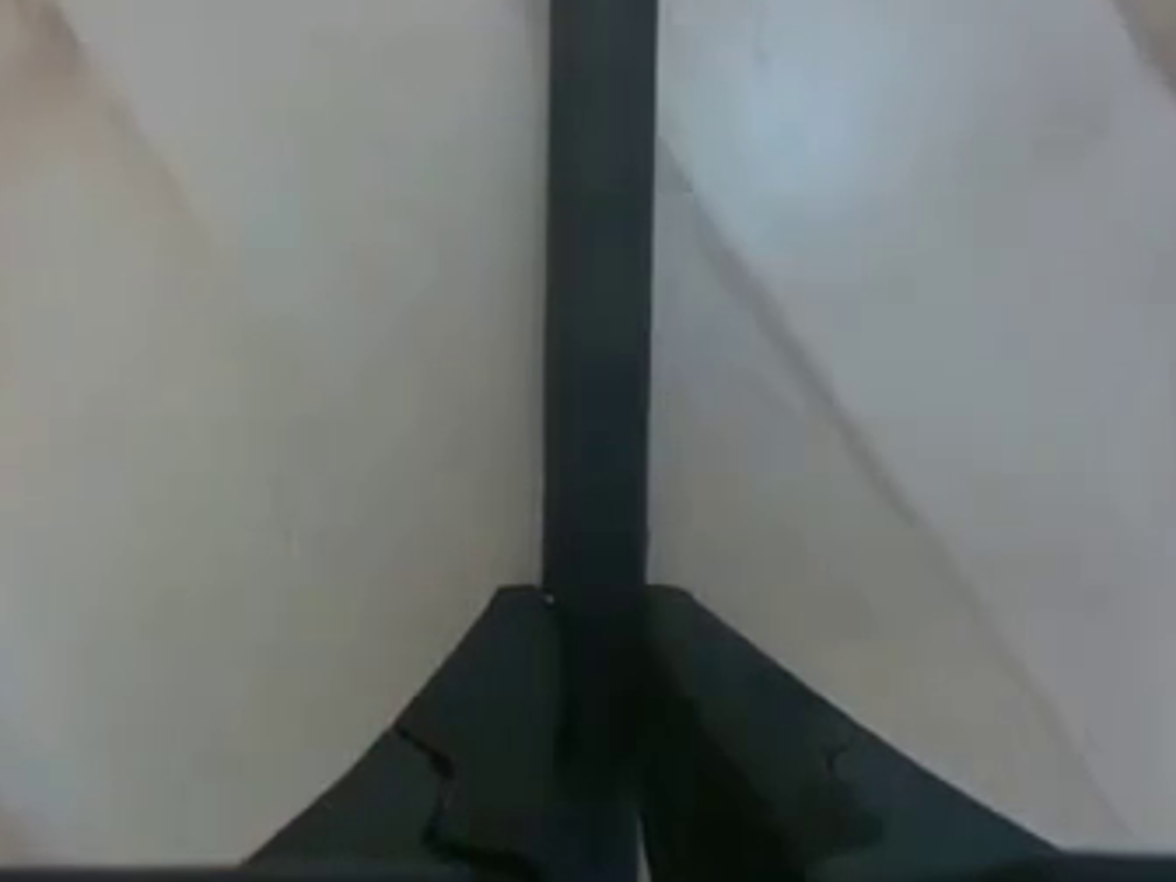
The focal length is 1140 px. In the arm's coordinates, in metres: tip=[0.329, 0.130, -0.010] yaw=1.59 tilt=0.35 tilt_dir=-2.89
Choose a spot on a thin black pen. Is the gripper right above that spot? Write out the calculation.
Thin black pen: pixel (600, 187)
Where the gripper would land: (580, 618)
Gap right in the image ~ 0.002 m
Gap up in the image ~ 0.041 m
Image right, in the arm's axes = (cos(yaw), sin(yaw)) = (cos(1.59), sin(1.59)) = (-0.019, 1.000)
Image up, in the arm's axes = (-sin(yaw), cos(yaw)) = (-1.000, -0.019)
Move = gap right * image right + gap up * image up = 0.002 * (-0.019, 1.000) + 0.041 * (-1.000, -0.019) = (-0.041, 0.001) m
Target = tip + move = (0.329, 0.130) + (-0.041, 0.001) = (0.288, 0.131) m
Distance to move = sqrt((-0.041)**2 + 0.001**2) = 0.041 m
Lined up (within 0.02 m)? 0.041 >= 0.02, so no
